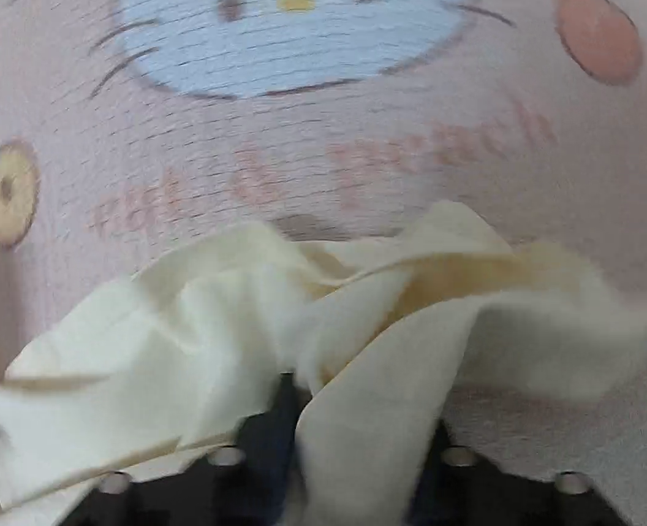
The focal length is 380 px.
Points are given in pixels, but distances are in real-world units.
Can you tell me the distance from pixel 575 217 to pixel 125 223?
20.0 centimetres

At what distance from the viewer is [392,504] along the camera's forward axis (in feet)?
0.237

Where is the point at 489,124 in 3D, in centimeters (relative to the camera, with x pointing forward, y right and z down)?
(14.6, 7.2, -6.1)

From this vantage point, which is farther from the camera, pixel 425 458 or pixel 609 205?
pixel 609 205

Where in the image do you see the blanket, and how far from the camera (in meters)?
[620,179], 0.140 meters

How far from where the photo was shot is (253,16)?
15.9 centimetres

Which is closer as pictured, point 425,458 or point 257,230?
point 425,458

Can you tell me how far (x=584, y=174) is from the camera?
5.55 inches

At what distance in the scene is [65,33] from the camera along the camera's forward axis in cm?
16.2

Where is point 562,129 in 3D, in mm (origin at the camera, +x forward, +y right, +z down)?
(146, 112, -65)

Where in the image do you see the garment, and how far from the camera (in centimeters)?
[130,362], 12.5 centimeters

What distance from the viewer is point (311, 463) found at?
0.078 metres

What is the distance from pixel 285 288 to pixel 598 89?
19.6 centimetres

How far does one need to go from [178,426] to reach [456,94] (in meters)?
0.177

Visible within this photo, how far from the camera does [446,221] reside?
133mm

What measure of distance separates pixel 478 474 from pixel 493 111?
0.146 m

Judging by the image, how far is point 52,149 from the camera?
0.160 m

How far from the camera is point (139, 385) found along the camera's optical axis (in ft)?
0.407
